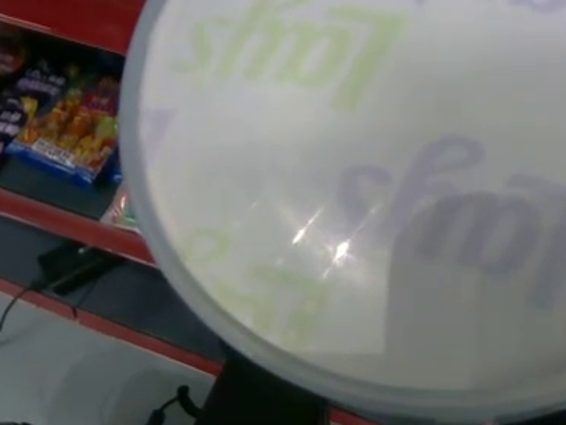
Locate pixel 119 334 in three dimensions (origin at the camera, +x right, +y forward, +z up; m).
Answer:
(-0.344, 1.136, -0.263)

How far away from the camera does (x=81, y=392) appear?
3.834ft

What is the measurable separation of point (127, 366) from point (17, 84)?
62.0 cm

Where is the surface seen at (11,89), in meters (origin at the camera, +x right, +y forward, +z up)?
(-0.452, 0.930, 0.208)

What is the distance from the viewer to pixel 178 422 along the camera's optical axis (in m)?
1.093

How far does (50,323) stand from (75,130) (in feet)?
1.997

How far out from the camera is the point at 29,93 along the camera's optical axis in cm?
91.5

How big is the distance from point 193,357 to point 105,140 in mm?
483

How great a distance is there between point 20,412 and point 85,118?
0.712 metres

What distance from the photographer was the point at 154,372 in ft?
3.798

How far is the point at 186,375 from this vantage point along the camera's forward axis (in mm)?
1138

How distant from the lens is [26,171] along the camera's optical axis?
2.726 feet

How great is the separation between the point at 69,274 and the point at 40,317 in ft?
0.617

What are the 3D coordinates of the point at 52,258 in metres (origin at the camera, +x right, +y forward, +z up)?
(-0.494, 1.178, -0.101)

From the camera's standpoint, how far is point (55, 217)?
801 mm

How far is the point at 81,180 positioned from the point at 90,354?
568mm

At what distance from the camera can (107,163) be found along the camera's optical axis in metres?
0.800

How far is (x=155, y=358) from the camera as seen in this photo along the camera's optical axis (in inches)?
46.12
